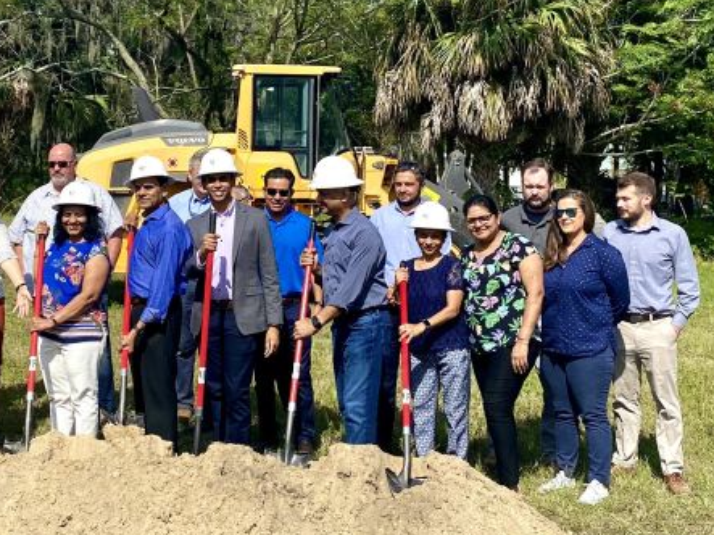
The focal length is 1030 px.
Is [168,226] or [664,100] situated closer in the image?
[168,226]

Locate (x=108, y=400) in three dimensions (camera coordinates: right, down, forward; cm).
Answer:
(-167, 88, 693)

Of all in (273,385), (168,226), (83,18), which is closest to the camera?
(168,226)

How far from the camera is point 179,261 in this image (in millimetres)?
5859

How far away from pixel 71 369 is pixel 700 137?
15.4 m

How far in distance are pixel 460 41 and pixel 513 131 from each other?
184 centimetres

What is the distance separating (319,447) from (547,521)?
1899mm

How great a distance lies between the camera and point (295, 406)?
6379 mm

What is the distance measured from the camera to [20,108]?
2389cm

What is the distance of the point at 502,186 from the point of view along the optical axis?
19421 mm

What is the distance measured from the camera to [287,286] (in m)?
6.37

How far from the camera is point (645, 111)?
63.0 ft

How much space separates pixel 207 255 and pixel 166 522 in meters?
1.57

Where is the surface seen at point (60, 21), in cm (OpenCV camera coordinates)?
(-739, -612, 2474)

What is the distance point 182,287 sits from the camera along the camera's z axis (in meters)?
6.08

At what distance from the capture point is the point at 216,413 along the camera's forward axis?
6295 mm

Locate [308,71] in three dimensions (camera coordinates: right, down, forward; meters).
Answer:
(-0.58, -2.32, 12.01)

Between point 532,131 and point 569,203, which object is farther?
point 532,131

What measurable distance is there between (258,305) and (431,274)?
1.01 meters

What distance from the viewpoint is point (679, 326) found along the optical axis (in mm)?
6262

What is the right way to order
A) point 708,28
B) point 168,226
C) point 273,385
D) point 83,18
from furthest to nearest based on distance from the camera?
point 83,18 → point 708,28 → point 273,385 → point 168,226

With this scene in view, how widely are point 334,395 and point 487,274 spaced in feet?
9.91

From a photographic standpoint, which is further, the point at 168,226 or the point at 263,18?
the point at 263,18
